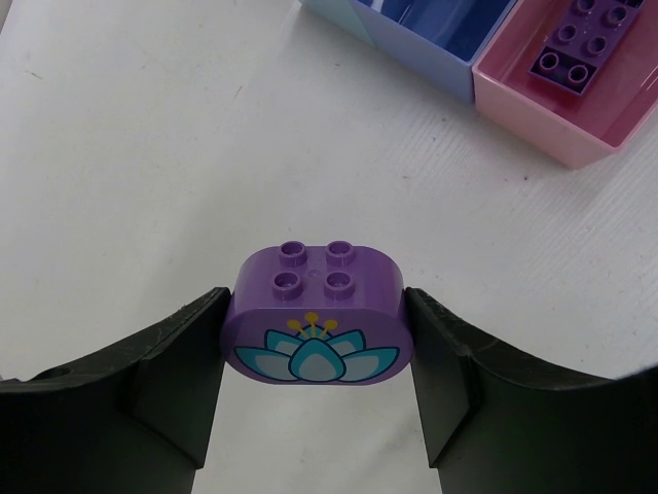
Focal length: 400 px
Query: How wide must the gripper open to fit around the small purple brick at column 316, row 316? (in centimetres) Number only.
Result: 5.5
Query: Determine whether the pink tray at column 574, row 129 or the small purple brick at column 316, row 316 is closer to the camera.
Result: small purple brick
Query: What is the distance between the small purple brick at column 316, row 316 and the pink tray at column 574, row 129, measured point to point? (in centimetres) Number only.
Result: 14.1
